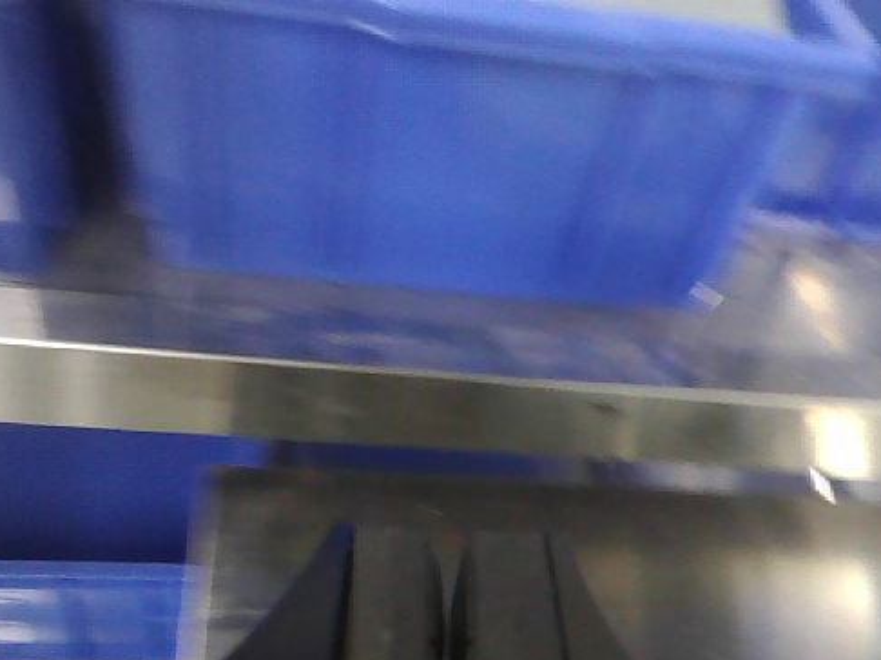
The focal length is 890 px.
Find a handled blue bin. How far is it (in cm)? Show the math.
Pixel: (553, 149)
Opposite edges: (129, 152), (774, 152)
Span in pixels = 774 − 129 = 645 px
Real span ≈ 30.4 cm
Depth = focal length × real span ÷ span in pixels = 890 × 30.4 ÷ 645 = 41.9 cm
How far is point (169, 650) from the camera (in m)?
0.830
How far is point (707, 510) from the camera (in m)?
0.549
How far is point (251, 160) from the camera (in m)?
0.408
